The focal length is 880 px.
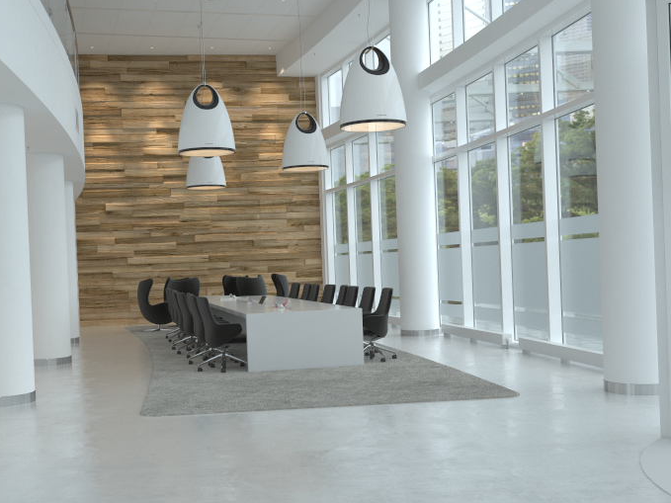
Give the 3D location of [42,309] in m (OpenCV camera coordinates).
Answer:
(-4.24, 0.85, 12.51)

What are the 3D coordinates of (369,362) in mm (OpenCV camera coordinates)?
(438, 1457, 11533)

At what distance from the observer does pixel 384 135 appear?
62.1 ft

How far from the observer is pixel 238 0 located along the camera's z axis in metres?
17.7

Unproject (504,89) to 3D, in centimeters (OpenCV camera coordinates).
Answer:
(252, -242, 1333)

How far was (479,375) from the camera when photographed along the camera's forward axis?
10013 millimetres

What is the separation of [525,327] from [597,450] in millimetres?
6967

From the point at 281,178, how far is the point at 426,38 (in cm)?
766

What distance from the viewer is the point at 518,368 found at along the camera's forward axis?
10525 millimetres

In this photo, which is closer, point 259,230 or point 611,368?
point 611,368

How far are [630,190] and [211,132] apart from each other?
6.66 m

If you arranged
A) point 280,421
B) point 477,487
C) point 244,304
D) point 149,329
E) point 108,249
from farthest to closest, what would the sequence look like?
point 108,249
point 149,329
point 244,304
point 280,421
point 477,487

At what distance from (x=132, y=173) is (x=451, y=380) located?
553 inches

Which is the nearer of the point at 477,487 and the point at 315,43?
the point at 477,487

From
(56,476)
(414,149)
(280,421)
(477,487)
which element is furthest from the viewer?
(414,149)

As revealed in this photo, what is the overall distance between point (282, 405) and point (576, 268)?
4864 millimetres

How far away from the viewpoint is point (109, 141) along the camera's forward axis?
21477 mm

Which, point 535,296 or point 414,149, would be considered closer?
point 535,296

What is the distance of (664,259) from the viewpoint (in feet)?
20.7

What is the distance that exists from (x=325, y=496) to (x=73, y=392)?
5.42 m

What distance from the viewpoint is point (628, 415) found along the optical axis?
724cm

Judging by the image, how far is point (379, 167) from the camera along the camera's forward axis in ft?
63.3

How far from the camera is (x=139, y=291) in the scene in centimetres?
1861
